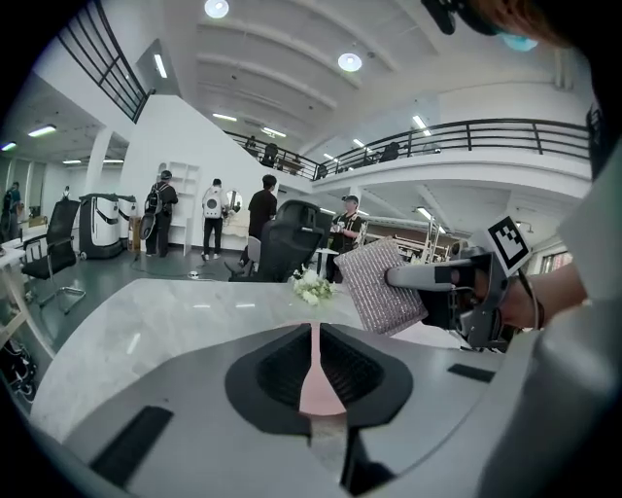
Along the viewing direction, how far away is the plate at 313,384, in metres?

0.235 m

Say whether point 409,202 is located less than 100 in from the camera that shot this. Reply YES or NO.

NO

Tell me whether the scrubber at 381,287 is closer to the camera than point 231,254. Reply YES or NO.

YES

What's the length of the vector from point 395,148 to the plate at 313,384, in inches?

169.8 in

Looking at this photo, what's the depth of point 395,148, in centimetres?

287.2 cm

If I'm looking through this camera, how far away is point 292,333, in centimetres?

9.0 cm

